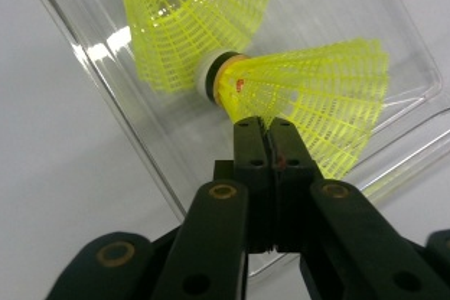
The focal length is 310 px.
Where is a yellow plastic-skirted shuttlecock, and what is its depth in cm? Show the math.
Pixel: (186, 22)
Endpoints: (131, 41), (250, 41)
Span in pixels = 250 - 131 = 119 px
Real span ≈ 5.9 cm
Distance = focal length × real span / span in pixels = 310 × 5.9 / 119 = 15.4 cm
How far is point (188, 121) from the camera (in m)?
0.166
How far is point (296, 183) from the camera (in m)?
0.085
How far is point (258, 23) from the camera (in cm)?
16.2
